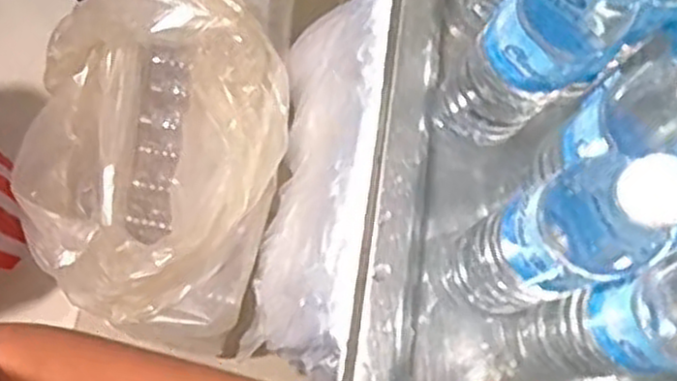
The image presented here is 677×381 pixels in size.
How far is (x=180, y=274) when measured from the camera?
3.406 feet

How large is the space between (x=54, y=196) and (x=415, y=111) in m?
0.768

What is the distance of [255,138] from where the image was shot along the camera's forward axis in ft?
3.579

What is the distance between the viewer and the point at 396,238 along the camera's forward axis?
538 millimetres

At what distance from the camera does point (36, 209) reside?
3.374 ft

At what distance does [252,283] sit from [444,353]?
0.624 meters

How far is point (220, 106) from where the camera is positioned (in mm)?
1080

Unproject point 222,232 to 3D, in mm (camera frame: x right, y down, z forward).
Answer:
(-163, 58, 1058)

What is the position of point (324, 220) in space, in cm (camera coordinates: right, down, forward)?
(-1.8, 3.4, 86.5)

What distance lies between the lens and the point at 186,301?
1.065 metres

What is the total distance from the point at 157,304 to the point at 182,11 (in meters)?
0.410

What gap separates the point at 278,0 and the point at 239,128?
222 millimetres

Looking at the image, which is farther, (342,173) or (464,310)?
(342,173)

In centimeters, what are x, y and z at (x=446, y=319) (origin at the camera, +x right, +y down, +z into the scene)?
(7.0, 8.7, 53.5)

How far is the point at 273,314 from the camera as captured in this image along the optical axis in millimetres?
932

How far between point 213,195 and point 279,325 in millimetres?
204

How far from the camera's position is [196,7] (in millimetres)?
1055

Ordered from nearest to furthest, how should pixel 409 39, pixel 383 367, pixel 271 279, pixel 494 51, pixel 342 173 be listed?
pixel 494 51 → pixel 383 367 → pixel 409 39 → pixel 342 173 → pixel 271 279

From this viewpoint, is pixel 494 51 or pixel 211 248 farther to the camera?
pixel 211 248

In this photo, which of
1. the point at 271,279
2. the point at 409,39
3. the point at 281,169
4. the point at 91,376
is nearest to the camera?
the point at 91,376

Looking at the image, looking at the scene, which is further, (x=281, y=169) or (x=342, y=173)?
(x=281, y=169)

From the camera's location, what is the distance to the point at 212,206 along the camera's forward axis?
1.015m

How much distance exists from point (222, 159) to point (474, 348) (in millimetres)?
580
